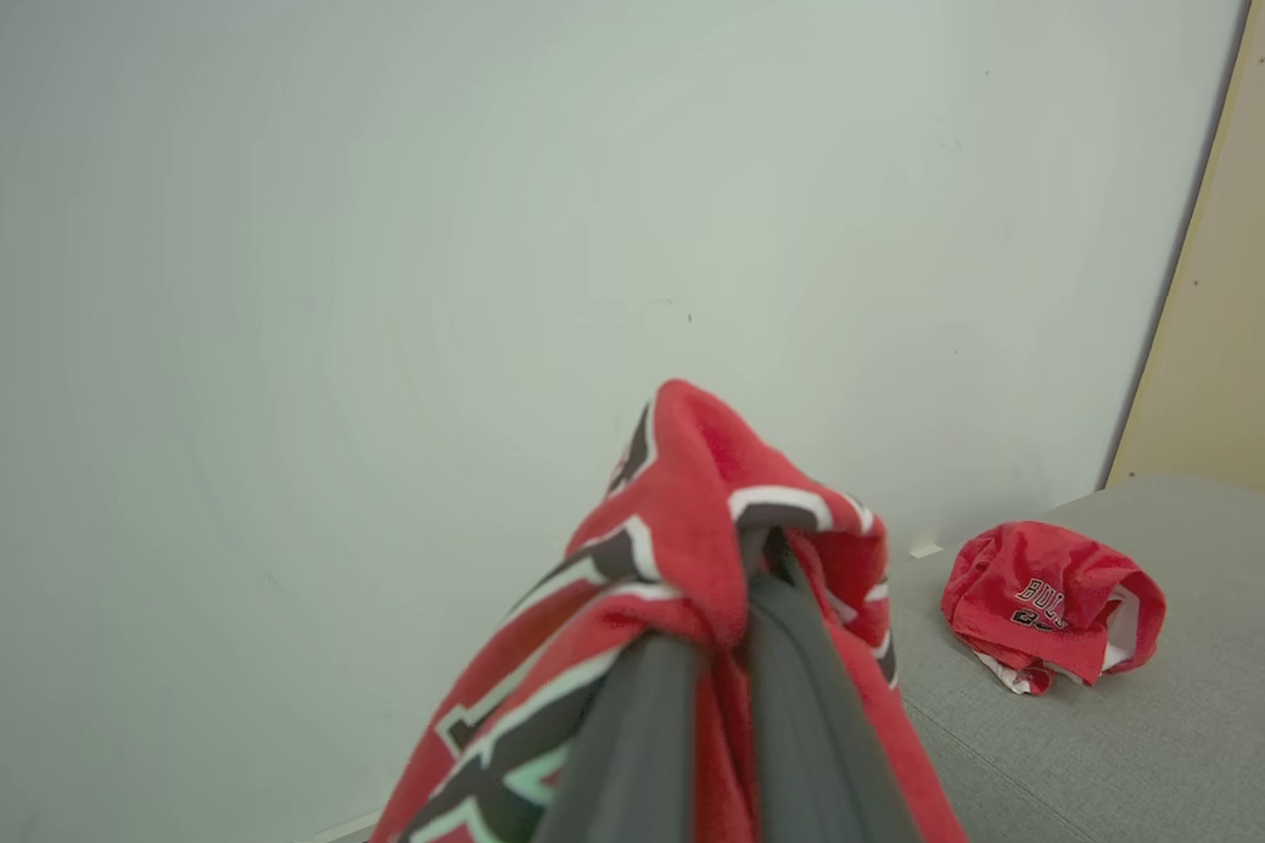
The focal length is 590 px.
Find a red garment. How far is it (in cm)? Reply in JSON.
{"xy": [1053, 603], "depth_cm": 50.3}
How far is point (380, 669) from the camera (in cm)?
57.5
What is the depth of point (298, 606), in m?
0.513
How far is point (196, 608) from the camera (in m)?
0.465
